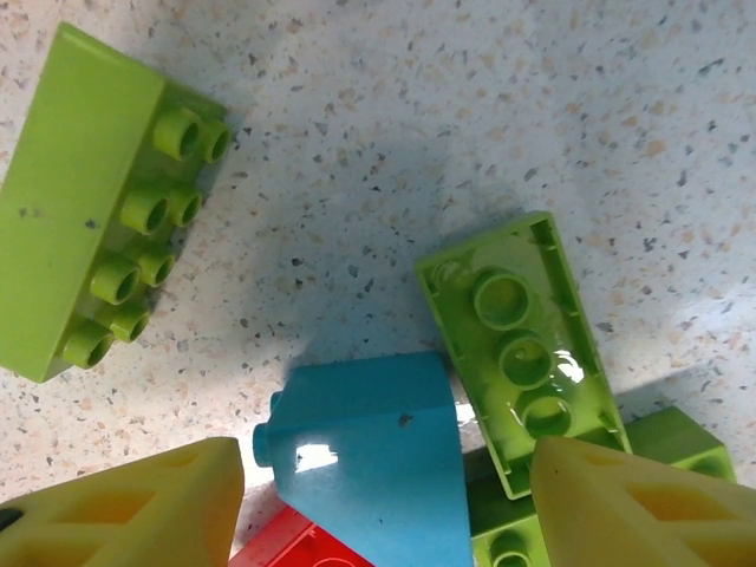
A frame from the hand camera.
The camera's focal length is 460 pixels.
Query: Would the right arm have the shorter reach to the upturned lime brick at column 520, row 343, if arms stood at the photo's left and right edges?
[A] no [B] yes
Result: B
Query: A card covers exactly one half of the image, right or left. Which half must it be if the upturned lime brick at column 520, row 343 is hidden?
[A] right [B] left
Result: A
